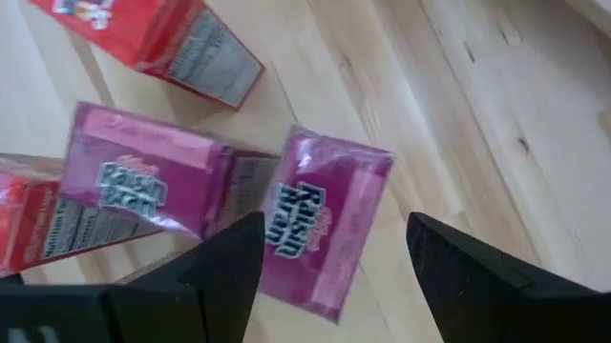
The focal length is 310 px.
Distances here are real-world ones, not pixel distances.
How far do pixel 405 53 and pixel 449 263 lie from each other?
0.189m

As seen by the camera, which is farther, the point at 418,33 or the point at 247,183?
the point at 418,33

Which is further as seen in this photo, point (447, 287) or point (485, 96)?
point (485, 96)

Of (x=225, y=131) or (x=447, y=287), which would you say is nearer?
(x=447, y=287)

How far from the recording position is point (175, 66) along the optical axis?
143 millimetres

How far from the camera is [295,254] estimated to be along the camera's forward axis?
4.66 inches

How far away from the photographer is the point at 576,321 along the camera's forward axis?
4.7 cm

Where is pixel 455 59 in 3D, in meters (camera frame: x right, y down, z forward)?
(0.109, -0.083, 0.224)

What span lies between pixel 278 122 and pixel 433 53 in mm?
126

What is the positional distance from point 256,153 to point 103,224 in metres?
0.099

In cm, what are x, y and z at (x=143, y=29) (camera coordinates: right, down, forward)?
(-6.6, -5.8, 12.4)

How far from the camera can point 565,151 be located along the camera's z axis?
217mm

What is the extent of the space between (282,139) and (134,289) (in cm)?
20.2

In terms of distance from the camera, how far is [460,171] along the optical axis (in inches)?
8.81

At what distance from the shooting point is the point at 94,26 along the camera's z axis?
0.413 feet

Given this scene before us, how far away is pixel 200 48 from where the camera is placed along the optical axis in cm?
15.1

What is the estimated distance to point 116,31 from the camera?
12.5 centimetres

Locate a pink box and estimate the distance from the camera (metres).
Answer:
(325, 224), 0.117 metres
